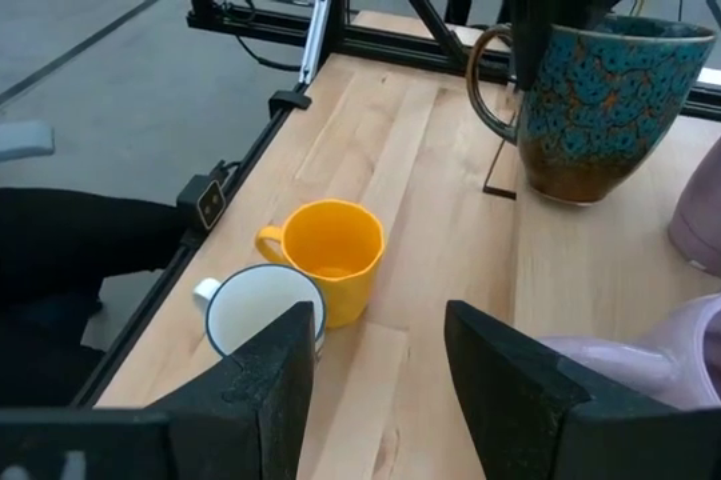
<question>If the camera's view of one object were obstructed by the other after lining them up, which would be doing the obstructing, the patterned mug seen at (618, 71) or the yellow mug seen at (330, 240)?</question>
<answer>the patterned mug</answer>
<question>Placing cropped thumbnails of the yellow mug seen at (330, 240) and the patterned mug seen at (618, 71) side by side in their original left-to-right order, which would be at the right end, the patterned mug seen at (618, 71) or the yellow mug seen at (330, 240)?</question>
<answer>the patterned mug</answer>
<question>A cursor meant for the yellow mug seen at (330, 240) was placed on the patterned mug seen at (618, 71) by mistake. Which direction, as seen in this photo, corrects it: right or left?</question>
<answer>left</answer>
<question>In a depth image where larger numbers mean farther from the camera, which would have the larger value, the patterned mug seen at (618, 71) or the yellow mug seen at (330, 240)?</question>
<answer>the yellow mug</answer>
